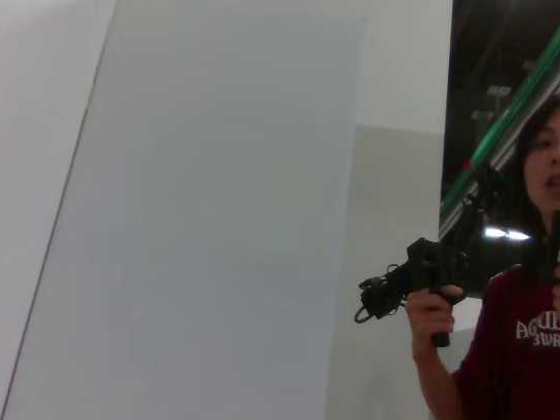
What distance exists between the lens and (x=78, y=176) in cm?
83.9

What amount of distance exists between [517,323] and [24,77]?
2.953 feet

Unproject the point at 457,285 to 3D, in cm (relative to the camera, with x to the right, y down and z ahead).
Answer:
(29.3, 12.6, 104.7)

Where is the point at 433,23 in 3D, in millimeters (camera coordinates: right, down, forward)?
(551, -676, 2306)

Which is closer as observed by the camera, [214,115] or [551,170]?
[214,115]

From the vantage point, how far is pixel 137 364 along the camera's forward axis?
76.8 centimetres

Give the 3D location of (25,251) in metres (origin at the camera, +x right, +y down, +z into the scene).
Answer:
(-0.303, 0.049, 0.739)

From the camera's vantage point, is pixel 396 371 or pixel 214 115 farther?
pixel 396 371

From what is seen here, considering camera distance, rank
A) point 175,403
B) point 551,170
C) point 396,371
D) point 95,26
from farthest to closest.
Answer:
1. point 396,371
2. point 551,170
3. point 95,26
4. point 175,403

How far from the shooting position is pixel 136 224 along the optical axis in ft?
2.715

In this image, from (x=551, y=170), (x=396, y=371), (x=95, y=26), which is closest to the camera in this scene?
(x=95, y=26)

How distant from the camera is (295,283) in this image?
0.823 meters

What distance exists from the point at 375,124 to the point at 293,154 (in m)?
1.319

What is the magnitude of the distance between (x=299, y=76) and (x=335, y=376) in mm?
1148

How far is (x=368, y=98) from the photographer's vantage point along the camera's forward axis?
7.186ft

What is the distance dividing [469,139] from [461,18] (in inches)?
61.14

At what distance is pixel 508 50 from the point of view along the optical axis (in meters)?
4.245

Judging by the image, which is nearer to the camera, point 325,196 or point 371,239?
point 325,196

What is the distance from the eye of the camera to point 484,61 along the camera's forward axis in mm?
4412

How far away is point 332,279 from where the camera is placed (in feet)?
2.725

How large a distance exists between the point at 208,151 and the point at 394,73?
1.496 m

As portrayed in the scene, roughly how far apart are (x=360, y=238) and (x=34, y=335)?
1.358 metres

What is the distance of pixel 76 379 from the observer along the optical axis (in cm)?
75.5
